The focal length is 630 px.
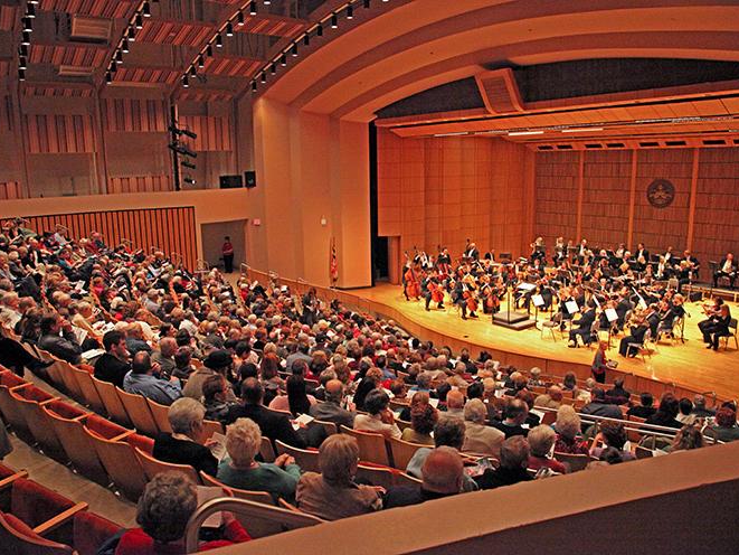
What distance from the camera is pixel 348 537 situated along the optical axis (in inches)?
36.8

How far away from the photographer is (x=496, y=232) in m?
18.5

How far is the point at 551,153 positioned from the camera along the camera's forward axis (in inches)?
708

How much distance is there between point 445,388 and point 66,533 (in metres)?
2.99

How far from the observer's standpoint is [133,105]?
47.5 ft

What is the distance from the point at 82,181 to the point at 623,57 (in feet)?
38.3

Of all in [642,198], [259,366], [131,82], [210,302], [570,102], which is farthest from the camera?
[642,198]

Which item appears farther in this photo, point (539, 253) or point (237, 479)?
point (539, 253)

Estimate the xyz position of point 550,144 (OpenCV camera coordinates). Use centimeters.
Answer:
(503, -368, 1737)

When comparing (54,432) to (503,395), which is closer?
(54,432)

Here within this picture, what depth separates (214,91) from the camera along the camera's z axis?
14.9 m

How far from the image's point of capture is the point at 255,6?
34.3 ft

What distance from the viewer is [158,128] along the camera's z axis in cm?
1491

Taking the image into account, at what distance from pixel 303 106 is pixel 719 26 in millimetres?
8843

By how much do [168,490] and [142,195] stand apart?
44.9ft

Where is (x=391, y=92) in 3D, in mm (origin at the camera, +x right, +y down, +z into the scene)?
(489, -4041, 13685)

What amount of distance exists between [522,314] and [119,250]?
777cm

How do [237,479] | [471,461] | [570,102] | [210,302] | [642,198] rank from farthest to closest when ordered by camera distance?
1. [642,198]
2. [570,102]
3. [210,302]
4. [471,461]
5. [237,479]

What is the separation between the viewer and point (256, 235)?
15.7 m

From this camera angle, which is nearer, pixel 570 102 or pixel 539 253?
pixel 570 102

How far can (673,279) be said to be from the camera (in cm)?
1206

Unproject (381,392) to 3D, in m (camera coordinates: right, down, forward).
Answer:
(0.07, 0.65, 3.58)

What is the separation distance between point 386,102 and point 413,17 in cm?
380
